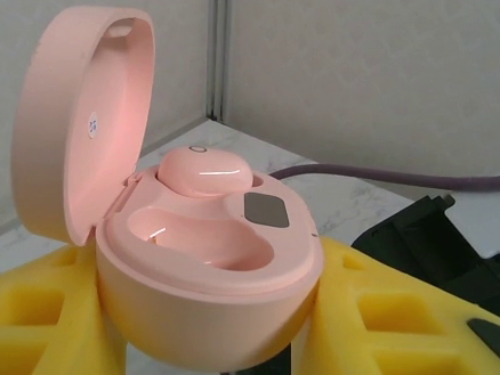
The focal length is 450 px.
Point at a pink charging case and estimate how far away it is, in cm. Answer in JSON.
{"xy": [215, 274], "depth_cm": 6.3}
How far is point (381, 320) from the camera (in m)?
0.067
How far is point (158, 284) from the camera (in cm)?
6.2
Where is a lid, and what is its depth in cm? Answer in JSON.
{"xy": [111, 48], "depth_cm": 9.1}
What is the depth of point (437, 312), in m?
0.061
